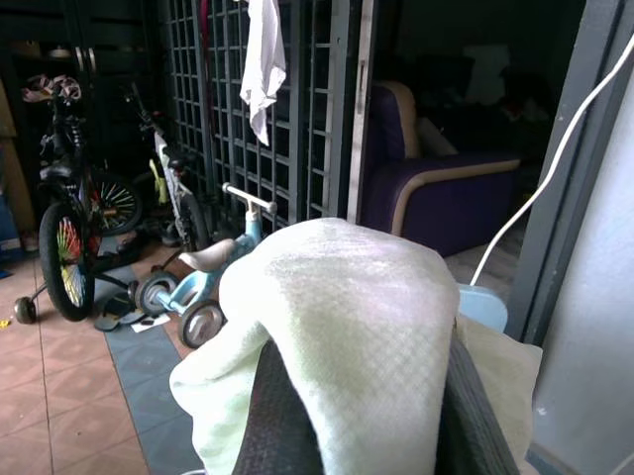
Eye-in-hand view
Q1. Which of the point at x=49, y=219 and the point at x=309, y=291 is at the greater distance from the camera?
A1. The point at x=49, y=219.

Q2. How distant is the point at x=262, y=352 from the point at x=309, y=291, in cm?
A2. About 2.0 centimeters.

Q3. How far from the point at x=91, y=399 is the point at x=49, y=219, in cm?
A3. About 60.2 centimeters.

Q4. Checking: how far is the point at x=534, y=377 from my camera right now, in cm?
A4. About 11.6 centimeters.

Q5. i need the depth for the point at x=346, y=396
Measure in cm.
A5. About 6.2 centimeters.

